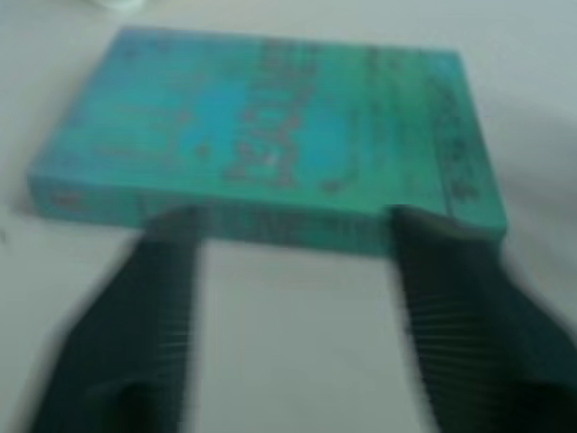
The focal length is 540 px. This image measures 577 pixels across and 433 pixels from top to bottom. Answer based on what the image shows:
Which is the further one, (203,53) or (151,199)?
(203,53)

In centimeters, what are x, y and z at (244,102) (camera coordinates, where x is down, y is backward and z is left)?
(-7.0, -32.8, 2.7)

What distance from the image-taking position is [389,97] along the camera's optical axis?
0.337 meters

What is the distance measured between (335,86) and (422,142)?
0.071m

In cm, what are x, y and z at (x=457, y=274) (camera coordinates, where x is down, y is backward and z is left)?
(0.8, -8.0, -2.4)

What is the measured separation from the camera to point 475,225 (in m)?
0.266

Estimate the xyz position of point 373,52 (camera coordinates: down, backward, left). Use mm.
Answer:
(-114, -372, -59)

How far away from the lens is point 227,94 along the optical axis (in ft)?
1.092

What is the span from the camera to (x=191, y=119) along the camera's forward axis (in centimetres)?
31.6

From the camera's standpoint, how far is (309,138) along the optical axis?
12.09 inches

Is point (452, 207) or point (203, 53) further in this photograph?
point (203, 53)

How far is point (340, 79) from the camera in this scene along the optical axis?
349 mm

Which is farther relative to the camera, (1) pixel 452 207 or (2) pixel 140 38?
(2) pixel 140 38

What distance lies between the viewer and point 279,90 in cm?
33.8

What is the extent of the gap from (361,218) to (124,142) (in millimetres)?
140

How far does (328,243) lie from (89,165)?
0.136 meters

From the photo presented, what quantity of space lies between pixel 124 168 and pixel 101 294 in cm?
22.4

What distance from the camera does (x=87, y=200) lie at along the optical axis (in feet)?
0.926

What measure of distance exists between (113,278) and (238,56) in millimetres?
313

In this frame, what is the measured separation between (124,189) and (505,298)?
232mm

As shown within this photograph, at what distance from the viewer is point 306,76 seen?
350 millimetres
